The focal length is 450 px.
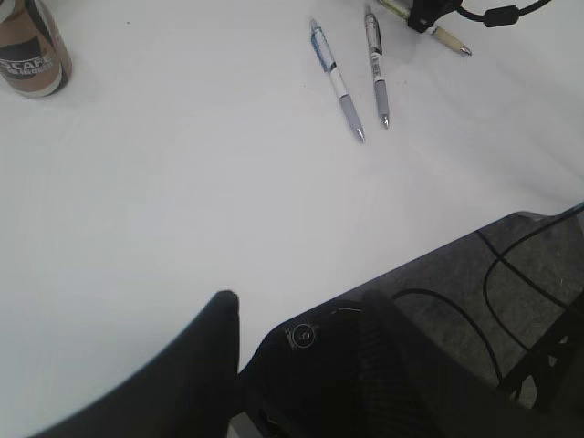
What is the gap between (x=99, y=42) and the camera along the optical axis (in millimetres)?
433

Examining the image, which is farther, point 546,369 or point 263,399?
point 263,399

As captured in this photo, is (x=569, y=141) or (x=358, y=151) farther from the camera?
(x=569, y=141)

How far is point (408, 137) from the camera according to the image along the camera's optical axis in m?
0.492

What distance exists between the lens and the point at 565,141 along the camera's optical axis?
542mm

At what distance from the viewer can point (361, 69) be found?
498mm

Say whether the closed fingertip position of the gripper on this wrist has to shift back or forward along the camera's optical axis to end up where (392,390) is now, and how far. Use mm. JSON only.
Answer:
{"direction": "back", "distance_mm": 31}

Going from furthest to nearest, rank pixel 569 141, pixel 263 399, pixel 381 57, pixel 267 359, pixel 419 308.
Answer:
pixel 419 308
pixel 267 359
pixel 263 399
pixel 569 141
pixel 381 57

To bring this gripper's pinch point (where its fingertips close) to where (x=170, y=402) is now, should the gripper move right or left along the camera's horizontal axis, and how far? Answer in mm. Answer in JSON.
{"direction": "left", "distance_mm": 21}

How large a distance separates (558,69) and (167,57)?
0.473 meters

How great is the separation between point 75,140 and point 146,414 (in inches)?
15.44

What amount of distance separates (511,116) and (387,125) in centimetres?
16.2

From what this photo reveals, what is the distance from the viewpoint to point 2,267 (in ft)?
1.210

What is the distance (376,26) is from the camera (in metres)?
0.511

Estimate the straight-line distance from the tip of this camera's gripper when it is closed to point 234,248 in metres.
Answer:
0.303

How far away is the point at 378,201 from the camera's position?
0.466 m

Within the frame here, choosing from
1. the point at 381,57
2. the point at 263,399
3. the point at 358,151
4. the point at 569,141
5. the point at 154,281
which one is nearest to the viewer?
the point at 154,281

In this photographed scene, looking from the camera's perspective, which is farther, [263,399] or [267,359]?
[267,359]

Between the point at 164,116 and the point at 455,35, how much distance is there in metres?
0.356

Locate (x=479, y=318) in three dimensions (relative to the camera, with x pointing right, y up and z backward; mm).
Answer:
(569, -346, -1376)

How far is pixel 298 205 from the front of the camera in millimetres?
444

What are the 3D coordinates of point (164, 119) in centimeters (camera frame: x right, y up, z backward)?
(-12.2, 8.1, -43.1)

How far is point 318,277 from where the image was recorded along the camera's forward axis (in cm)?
43.2

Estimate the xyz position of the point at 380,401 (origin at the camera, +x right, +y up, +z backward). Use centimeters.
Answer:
(1.9, -4.3, -9.8)

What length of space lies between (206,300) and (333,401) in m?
0.510

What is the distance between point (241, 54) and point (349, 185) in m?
0.176

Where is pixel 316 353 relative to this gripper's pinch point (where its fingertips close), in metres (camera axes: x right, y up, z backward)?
(0.046, -0.273, -0.800)
